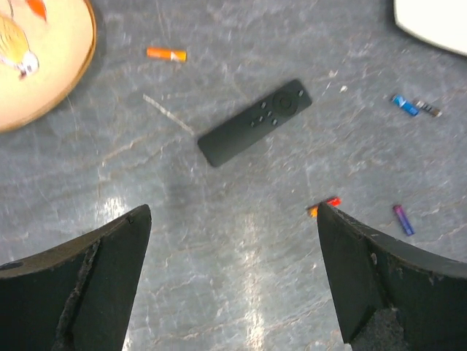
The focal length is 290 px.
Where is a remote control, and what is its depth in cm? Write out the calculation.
Pixel: (253, 123)
Edges: (246, 109), (263, 136)
Size in the image = sqrt((263 - 246)^2 + (136 - 109)^2) = 32 px
True size ≈ 3.7 cm
Depth = focal length * true size / size in the image = 290 * 3.7 / 32 = 33.5 cm
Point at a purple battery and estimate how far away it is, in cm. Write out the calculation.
Pixel: (398, 208)
Edges: (396, 205), (411, 234)
Size in the image = sqrt((411 - 396)^2 + (234 - 205)^2) = 33 px
True size ≈ 4.4 cm
Depth = focal length * true size / size in the image = 290 * 4.4 / 33 = 38.7 cm
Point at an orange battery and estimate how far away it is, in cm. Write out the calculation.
Pixel: (155, 53)
Edges: (146, 51), (186, 57)
Size in the image = sqrt((186 - 146)^2 + (57 - 51)^2) = 40 px
True size ≈ 4.4 cm
Depth = focal length * true size / size in the image = 290 * 4.4 / 40 = 31.9 cm
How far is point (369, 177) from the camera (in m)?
0.379
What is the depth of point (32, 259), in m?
0.082
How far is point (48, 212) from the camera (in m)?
0.290
